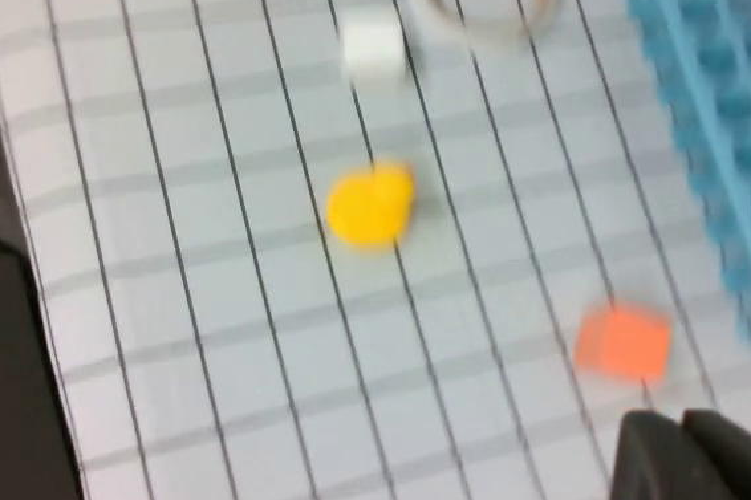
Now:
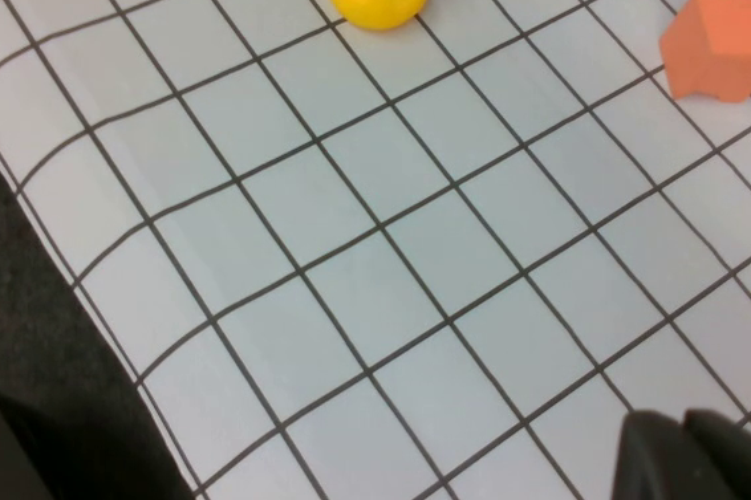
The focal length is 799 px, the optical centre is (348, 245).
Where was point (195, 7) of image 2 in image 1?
[221, 191]
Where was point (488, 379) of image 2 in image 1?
out of view
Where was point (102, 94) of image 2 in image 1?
[126, 250]
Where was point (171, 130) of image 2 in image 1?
[167, 295]
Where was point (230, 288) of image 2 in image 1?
[167, 439]
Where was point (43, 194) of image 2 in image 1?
[58, 320]
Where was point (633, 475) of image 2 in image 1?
on the gripper
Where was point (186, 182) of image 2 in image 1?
[164, 342]
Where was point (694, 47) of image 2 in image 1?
[595, 351]
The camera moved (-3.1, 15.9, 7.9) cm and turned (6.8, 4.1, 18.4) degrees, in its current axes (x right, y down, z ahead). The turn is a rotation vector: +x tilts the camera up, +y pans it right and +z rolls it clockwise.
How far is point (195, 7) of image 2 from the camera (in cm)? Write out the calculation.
Match in image 1: (221, 191)
Lens distortion: small
Corrected for the turn = (221, 191) rotated by (-6.8, -4.1, -18.4) degrees = (167, 337)
Disparity in y = 337 - 7 = 330 px
Pixels from centre = 337 - 245 = 92 px
Depth = (focal length · move down - pixels from centre · move ahead) / disparity = (799 · 15.9 - 92 · 7.9) / 330 = (12704.1 - 726.8) / 330 = 11977.3 / 330 = 36.3 cm
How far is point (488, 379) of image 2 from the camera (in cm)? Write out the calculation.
Match in image 1: out of view, so can't triangulate
Depth by eye ≈ 30.9 cm
